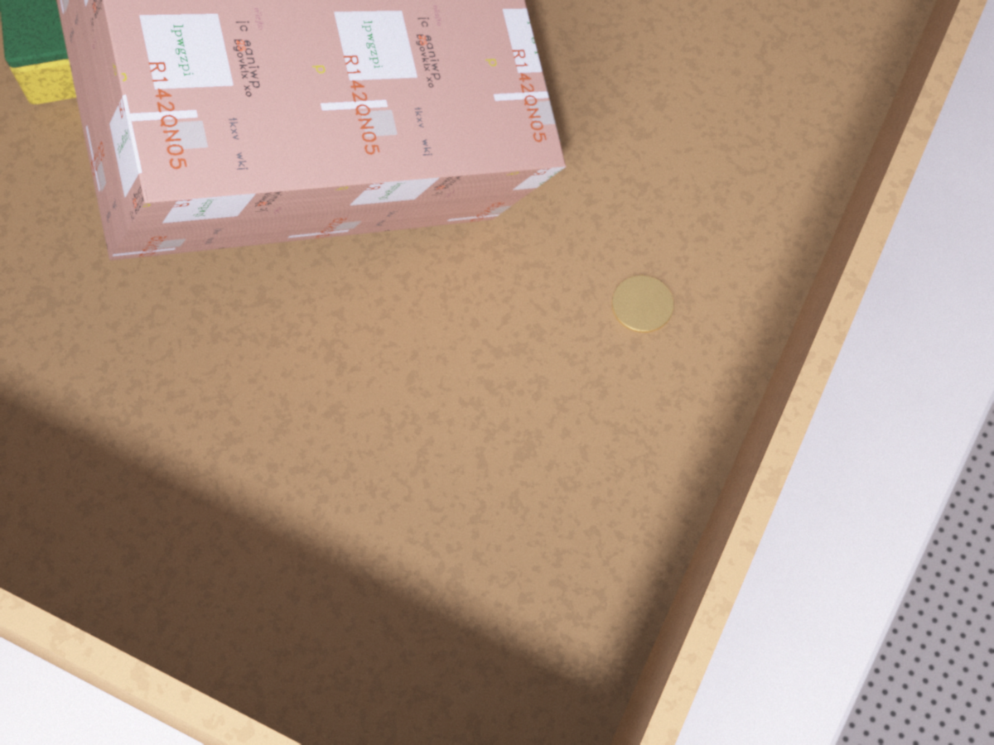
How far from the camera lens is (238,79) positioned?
41.8cm

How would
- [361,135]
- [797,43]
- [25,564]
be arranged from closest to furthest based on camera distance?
[361,135] < [25,564] < [797,43]

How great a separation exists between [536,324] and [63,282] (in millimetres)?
189

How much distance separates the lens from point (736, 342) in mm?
504

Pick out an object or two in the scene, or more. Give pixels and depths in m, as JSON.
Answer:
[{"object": "coin", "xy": [643, 304], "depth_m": 0.508}]

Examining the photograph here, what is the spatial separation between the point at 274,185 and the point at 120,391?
0.412ft

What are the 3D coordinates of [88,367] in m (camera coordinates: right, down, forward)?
(-0.158, -0.002, 0.496)

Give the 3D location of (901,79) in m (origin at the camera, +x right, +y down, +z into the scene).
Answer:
(0.175, -0.127, 0.553)

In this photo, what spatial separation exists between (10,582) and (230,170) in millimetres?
176

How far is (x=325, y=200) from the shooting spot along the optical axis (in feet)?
1.44

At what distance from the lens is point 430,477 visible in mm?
481

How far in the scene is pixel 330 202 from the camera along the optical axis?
443 mm

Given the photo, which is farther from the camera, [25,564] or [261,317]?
[261,317]

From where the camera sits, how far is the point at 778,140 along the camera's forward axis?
54.1 centimetres

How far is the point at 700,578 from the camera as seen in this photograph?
0.35 meters

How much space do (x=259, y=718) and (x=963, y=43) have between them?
313 millimetres

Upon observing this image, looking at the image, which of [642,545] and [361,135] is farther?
[642,545]

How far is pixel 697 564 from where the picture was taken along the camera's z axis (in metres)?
0.40
